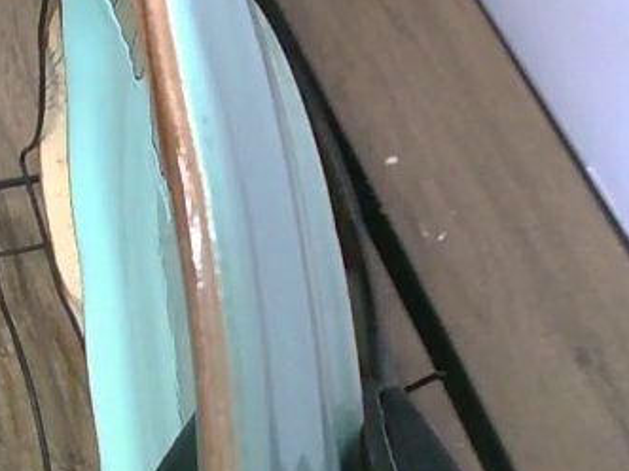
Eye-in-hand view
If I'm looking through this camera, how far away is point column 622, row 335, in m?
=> 0.513 m.
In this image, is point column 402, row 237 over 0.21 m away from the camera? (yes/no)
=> Yes.
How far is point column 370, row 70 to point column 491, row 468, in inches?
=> 11.0 in.
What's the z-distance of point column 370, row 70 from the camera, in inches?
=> 21.0 in.
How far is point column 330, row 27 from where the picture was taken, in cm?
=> 53.9 cm.
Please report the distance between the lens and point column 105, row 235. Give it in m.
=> 0.196 m.
